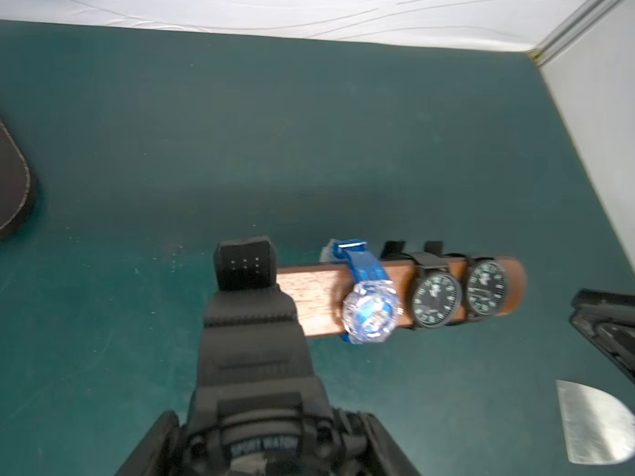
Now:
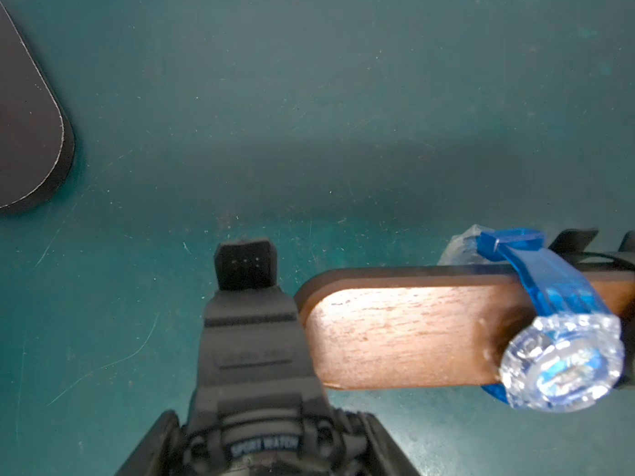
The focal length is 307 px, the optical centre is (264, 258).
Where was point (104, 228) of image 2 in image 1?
[63, 259]
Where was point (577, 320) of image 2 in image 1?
[373, 284]
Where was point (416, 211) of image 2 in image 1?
[318, 238]
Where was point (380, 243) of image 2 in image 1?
[292, 262]
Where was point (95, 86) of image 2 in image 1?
[56, 143]
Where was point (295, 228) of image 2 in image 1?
hidden
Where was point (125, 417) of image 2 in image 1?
[83, 421]
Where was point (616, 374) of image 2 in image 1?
[398, 313]
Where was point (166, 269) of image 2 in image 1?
[120, 291]
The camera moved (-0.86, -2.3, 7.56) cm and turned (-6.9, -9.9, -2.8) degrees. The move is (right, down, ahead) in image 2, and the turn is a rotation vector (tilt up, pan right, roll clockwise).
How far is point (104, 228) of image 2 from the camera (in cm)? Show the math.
Same point in image 1: (63, 259)
Lens distortion: small
Corrected for the turn = (63, 259) rotated by (6.9, 9.9, 2.8) degrees = (131, 216)
Shift in x = 131 - 104 = 27 px
Pixels from centre = 131 - 264 = -133 px
Depth = (focal length * move right - pixels from centre * move ahead) / shift = (307 * (-0.86) - (-133) * 7.56) / 27 = (-264.02 - (-1005.48)) / 27 = 741.46 / 27 = 27.5 cm
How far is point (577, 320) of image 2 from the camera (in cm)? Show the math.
Same point in image 1: (373, 284)
Lens distortion: small
Corrected for the turn = (373, 284) rotated by (6.9, 9.9, 2.8) degrees = (436, 255)
Shift in x = 436 - 577 = -141 px
Pixels from centre = 436 - 264 = 172 px
Depth = (focal length * move right - pixels from centre * move ahead) / shift = (307 * (-0.86) - 172 * 7.56) / (-141) = (-264.02 - 1300.32) / (-141) = -1564.34 / (-141) = 11.1 cm
